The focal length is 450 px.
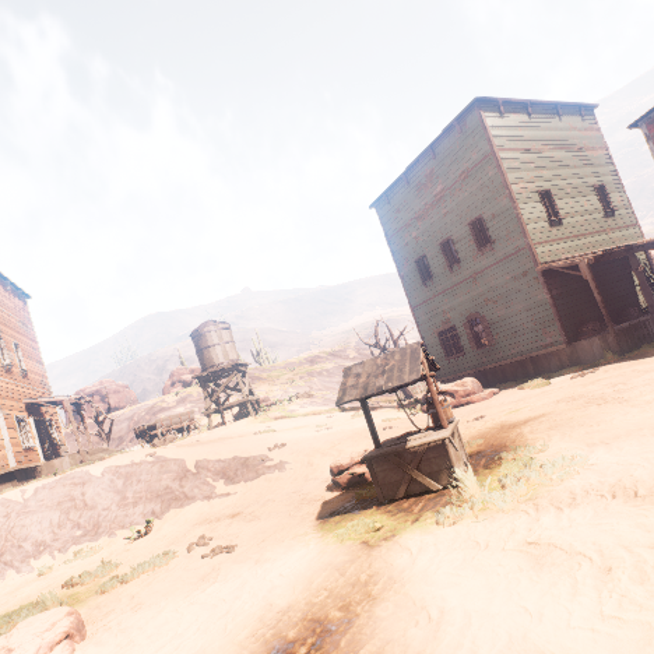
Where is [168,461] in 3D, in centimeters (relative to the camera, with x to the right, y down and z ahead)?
(-525, 455, 1501)

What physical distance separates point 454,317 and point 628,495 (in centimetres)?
1741

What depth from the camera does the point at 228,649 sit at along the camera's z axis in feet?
13.7

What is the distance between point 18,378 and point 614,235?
2890 cm

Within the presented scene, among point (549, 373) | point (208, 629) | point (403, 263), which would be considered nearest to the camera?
point (208, 629)

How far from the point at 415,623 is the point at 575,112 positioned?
23.9 metres

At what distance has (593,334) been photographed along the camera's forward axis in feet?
52.8

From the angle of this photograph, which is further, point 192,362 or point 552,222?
point 192,362

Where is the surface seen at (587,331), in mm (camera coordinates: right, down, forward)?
(9752, 212, 16193)

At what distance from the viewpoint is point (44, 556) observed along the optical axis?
40.7 feet

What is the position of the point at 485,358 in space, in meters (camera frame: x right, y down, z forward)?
(7.31, 1.48, 20.06)

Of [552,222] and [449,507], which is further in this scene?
[552,222]

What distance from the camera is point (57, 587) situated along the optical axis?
30.9ft

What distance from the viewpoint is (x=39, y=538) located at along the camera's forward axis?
13.0 meters

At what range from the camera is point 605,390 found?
387 inches

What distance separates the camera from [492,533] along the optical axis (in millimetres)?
4638

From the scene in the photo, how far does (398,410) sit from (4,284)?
72.4ft

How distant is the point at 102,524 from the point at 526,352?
53.4 feet

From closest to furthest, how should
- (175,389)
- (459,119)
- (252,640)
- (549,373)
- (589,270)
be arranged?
(252,640) → (589,270) → (549,373) → (459,119) → (175,389)

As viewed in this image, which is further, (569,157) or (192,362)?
(192,362)

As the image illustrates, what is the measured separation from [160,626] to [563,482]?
17.1ft

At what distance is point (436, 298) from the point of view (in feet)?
72.4

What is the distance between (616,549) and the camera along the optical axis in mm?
3426
